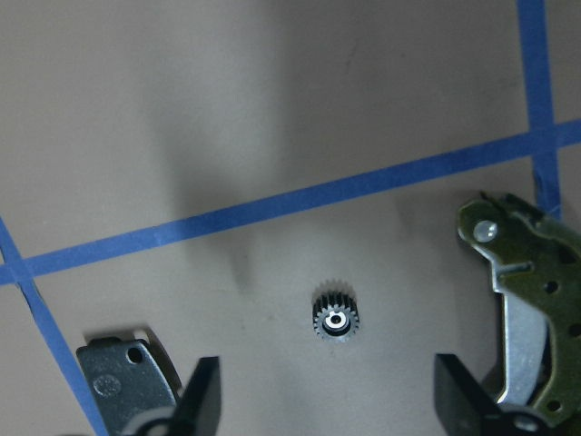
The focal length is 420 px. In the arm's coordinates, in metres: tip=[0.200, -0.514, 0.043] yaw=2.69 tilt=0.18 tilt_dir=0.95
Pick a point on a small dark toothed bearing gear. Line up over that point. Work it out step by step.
Small dark toothed bearing gear: at (336, 317)
Going straight down, the gripper lands at: (322, 321)
Error right in the image: about 0.007 m
Error up in the image: about 0.001 m
Image right, in the arm's axes = (cos(yaw), sin(yaw)) = (cos(2.69), sin(2.69)) = (-0.900, 0.436)
Image up, in the arm's axes = (-sin(yaw), cos(yaw)) = (-0.436, -0.900)
Move = error right * image right + error up * image up = 0.007 * (-0.900, 0.436) + 0.001 * (-0.436, -0.900) = (-0.007, 0.002) m
New position = tip + move = (0.200, -0.514) + (-0.007, 0.002) = (0.193, -0.512) m
Length of the move = sqrt((-0.007)^2 + 0.002^2) = 0.007 m
Already lined up (within 0.02 m)? 0.007 < 0.02, so yes
